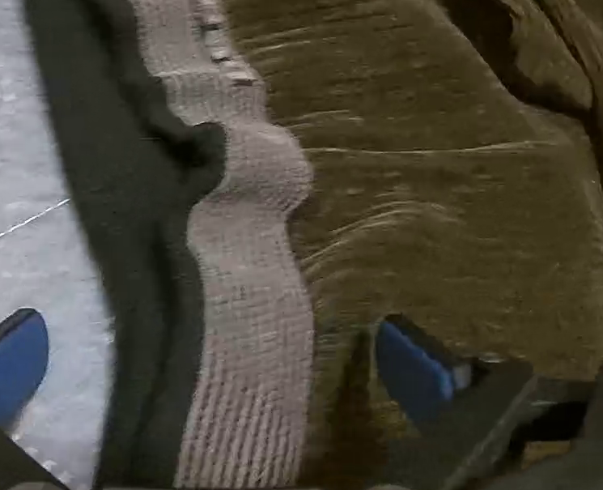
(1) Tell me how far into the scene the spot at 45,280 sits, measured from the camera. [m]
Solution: The camera is 0.132 m from the spot at 45,280.
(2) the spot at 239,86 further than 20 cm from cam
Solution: Nope.
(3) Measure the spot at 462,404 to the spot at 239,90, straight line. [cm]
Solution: They're about 10.4 cm apart.
